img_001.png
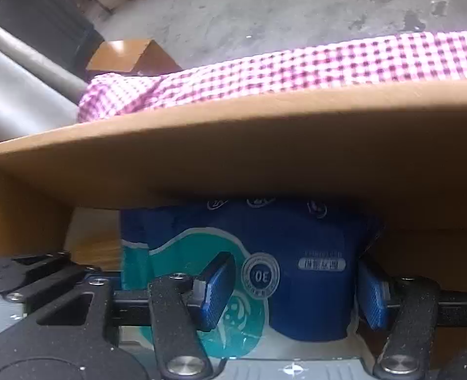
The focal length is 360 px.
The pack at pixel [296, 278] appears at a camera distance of 13.6 centimetres.
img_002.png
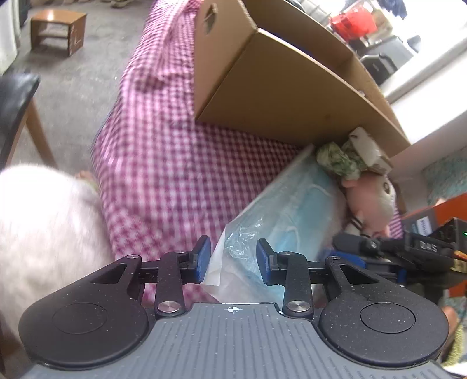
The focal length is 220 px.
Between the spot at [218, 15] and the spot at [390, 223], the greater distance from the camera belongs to the spot at [390, 223].
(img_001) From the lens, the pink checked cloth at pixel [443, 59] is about 20.3 centimetres away.
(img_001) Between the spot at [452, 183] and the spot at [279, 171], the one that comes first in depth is the spot at [452, 183].
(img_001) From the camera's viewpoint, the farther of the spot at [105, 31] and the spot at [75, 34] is the spot at [105, 31].
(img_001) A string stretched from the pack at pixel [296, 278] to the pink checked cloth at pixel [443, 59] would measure 17.9 centimetres.
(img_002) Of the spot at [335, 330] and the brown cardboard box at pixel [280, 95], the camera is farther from the brown cardboard box at pixel [280, 95].
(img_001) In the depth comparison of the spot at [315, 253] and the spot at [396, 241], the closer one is the spot at [315, 253].
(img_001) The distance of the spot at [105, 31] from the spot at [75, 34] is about 29.5 centimetres.
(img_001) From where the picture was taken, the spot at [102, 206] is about 26.3 centimetres away.
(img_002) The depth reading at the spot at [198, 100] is 20.0 centimetres.
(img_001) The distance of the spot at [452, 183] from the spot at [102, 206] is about 23.0 centimetres.
